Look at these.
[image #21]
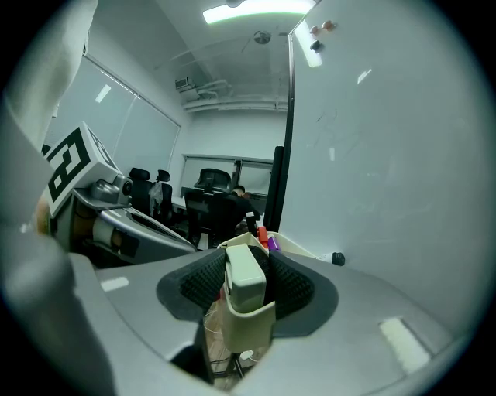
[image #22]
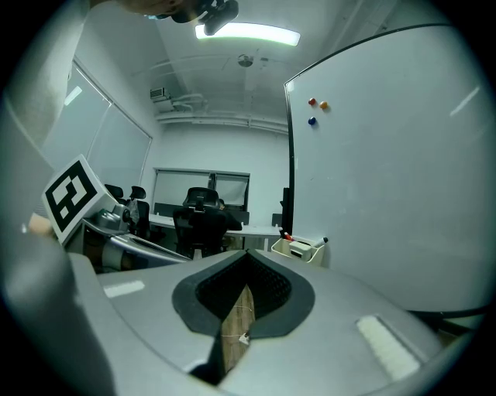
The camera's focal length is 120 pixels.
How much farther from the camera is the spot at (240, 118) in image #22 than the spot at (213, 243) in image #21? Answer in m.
1.01 m

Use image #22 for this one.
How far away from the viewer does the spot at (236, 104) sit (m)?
2.13 m

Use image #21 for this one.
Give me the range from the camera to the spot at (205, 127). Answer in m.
2.33 m

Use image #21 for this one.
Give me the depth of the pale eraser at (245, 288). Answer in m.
0.07 m

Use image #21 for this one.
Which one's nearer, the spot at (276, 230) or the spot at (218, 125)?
the spot at (276, 230)

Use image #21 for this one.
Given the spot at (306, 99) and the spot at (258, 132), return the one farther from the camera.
the spot at (258, 132)

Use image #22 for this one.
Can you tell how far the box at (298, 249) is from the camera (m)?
0.24 m

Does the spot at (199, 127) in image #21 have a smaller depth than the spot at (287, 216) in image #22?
no

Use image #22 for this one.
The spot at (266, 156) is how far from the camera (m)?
2.33 m

